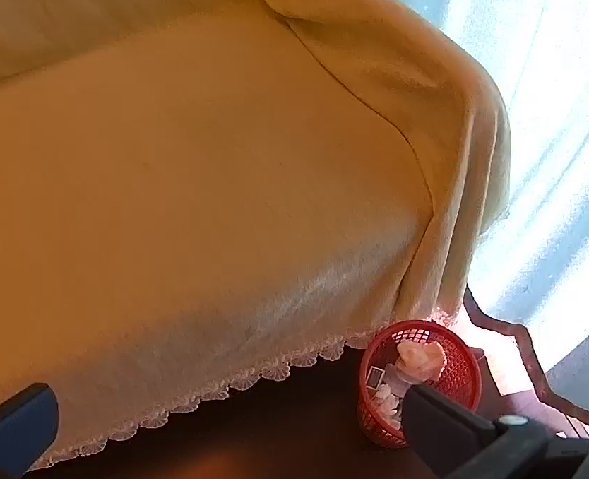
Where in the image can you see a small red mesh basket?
(457, 369)

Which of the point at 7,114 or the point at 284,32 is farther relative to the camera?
the point at 284,32

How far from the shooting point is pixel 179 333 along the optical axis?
24.12 inches

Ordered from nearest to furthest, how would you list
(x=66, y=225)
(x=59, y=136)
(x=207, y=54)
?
(x=66, y=225), (x=59, y=136), (x=207, y=54)

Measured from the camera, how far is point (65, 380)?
0.555m

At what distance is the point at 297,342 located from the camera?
773 mm

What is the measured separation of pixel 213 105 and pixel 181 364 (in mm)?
392

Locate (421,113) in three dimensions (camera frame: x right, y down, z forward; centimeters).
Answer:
(18.6, -18.2, 73.9)

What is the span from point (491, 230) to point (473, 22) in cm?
37.0

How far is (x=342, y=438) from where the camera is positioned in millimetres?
876

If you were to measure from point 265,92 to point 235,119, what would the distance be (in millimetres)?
81

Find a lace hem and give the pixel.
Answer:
(156,419)

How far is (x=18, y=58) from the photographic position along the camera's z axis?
30.38 inches

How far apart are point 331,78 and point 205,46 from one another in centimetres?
22.8

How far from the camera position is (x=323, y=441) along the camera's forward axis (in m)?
0.871

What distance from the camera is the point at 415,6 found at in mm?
852

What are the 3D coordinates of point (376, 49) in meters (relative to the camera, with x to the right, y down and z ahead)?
(0.129, -0.290, 0.772)

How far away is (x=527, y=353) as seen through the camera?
977 millimetres

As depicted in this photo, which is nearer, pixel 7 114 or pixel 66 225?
pixel 66 225
